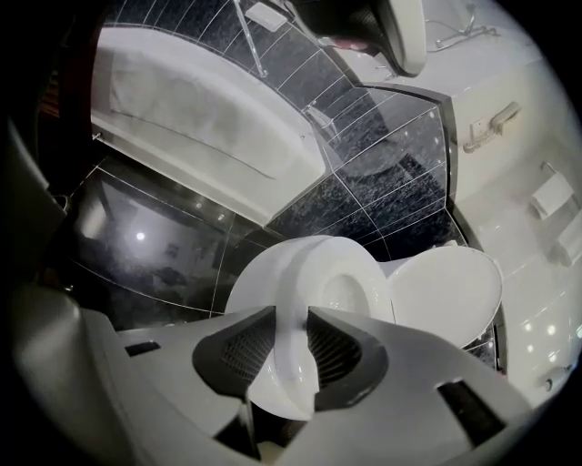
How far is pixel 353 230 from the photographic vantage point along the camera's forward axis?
0.71 m

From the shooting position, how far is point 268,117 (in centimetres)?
32.7

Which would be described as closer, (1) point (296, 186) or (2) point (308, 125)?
(1) point (296, 186)

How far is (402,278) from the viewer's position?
393 mm

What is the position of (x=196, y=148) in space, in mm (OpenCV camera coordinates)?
(-315, -288, 357)

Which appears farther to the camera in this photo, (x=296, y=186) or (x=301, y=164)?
(x=296, y=186)

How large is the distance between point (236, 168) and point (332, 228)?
0.52 m

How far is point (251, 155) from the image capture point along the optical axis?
1.310 feet

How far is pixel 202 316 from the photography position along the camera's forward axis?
368 millimetres

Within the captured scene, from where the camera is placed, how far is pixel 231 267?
49.9 cm

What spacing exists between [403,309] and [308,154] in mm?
619

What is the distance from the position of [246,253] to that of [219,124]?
1.566 feet

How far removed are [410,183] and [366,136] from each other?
0.26 m

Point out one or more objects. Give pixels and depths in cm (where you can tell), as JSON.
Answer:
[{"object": "white rounded toilet lid", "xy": [446, 292]}, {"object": "black tiled wall", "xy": [392, 173], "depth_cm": 40.3}, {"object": "white oval plastic toilet seat", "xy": [299, 259]}, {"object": "long white bathtub", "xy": [199, 119]}]

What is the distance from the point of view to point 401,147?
1.053 feet

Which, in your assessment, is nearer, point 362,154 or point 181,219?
point 362,154

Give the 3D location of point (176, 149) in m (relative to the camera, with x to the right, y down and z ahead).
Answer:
(-0.396, -0.296, 0.344)

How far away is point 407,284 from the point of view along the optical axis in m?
0.38
